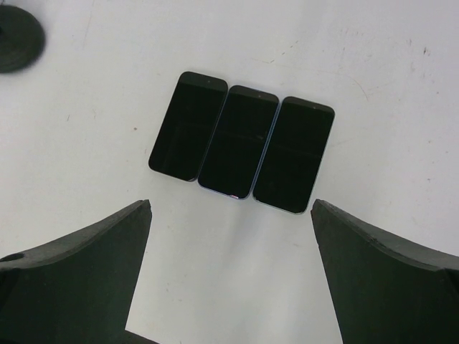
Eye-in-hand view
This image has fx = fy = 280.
Operator: Can you tell how far the phone near (199,94) is from the camera?
A. 385mm B. 256mm C. 581mm
Robot: A
Operator: How big is the phone near (199,94) along its longest side?
A. 148mm B. 272mm
Robot: A
